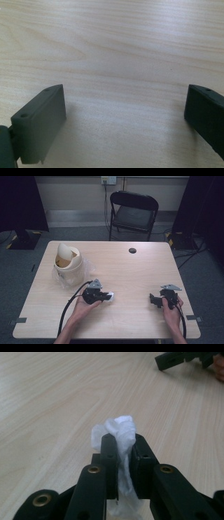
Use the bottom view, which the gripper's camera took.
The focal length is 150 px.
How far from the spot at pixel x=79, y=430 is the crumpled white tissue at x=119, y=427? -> Approx. 6.5 cm.
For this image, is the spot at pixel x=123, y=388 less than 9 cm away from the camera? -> No.
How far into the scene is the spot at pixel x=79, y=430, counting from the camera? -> Approx. 15.6 cm.
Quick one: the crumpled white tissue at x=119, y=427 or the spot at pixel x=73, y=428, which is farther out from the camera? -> The spot at pixel x=73, y=428.
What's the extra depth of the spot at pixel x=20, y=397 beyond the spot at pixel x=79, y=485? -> Approx. 10.4 cm.
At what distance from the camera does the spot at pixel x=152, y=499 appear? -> Approx. 7.7 cm.
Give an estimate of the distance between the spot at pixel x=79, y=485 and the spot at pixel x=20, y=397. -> Approx. 15.1 cm.
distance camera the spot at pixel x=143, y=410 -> Approx. 19.1 cm.
